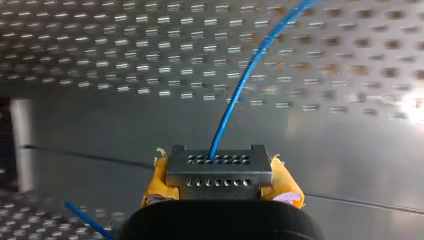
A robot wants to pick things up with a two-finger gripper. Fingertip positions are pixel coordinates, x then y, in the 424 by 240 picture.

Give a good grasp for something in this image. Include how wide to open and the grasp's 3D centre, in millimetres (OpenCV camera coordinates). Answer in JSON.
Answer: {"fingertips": [[255, 33], [281, 50]], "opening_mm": 23, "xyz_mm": [40, -63, 221]}

